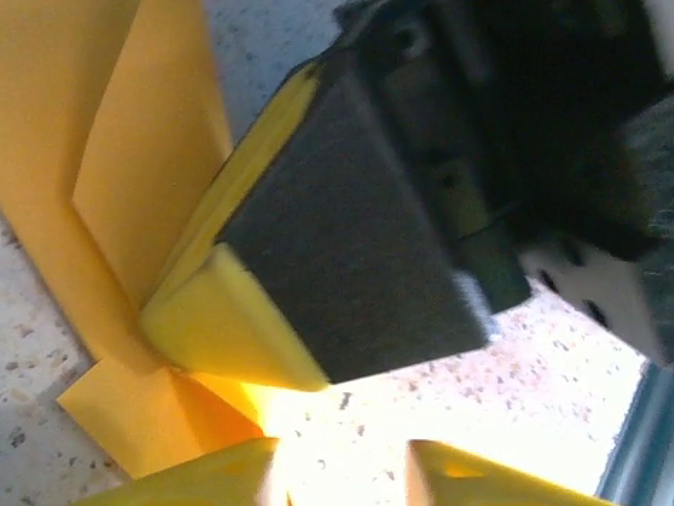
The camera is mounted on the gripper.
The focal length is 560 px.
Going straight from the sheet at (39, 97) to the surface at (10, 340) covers 5.5 centimeters.
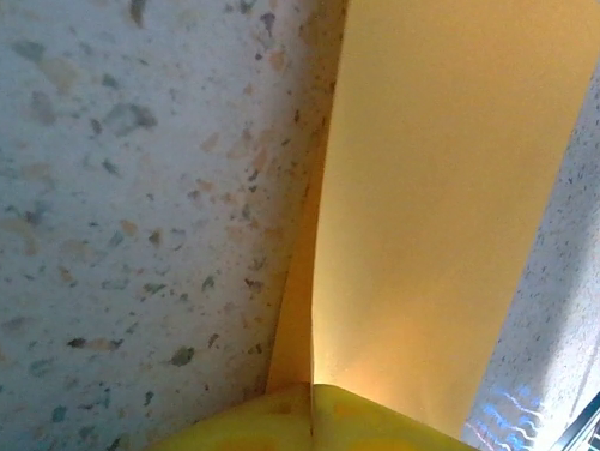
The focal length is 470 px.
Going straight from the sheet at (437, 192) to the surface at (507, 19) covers 4.0 centimeters.
